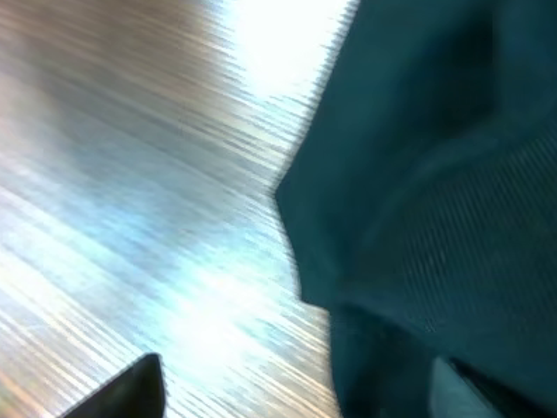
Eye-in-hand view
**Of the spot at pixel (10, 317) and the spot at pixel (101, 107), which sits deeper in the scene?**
spot at pixel (10, 317)

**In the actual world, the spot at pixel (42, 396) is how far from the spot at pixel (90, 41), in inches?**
8.7

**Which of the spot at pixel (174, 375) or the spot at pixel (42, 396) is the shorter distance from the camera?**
spot at pixel (174, 375)

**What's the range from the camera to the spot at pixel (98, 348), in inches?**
10.4

